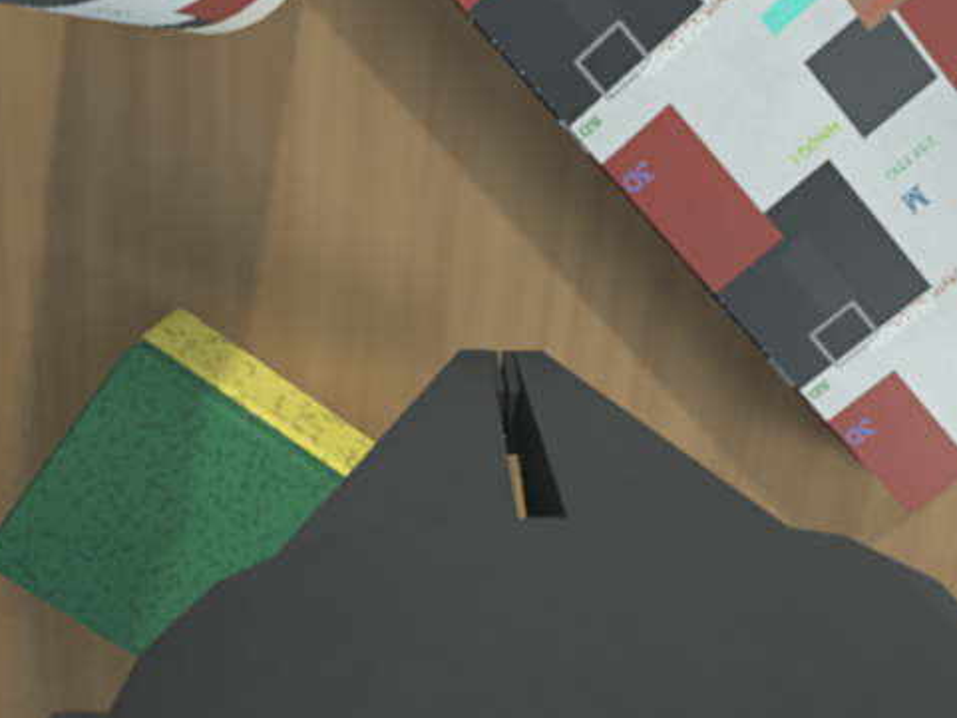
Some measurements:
left/right distance from the fingertips to the sponge at (170,484) -> 63 mm to the left
Up or down from the gripper's aim in the wrist cam: how far to the book? -> 61 mm up
What is the up/down distance the TCP must travel in the tool frame to align with the sponge at (170,484)? -> 14 mm down
To get my fingers lined up with the book, which way and how far do I move sideways? -> 67 mm to the right
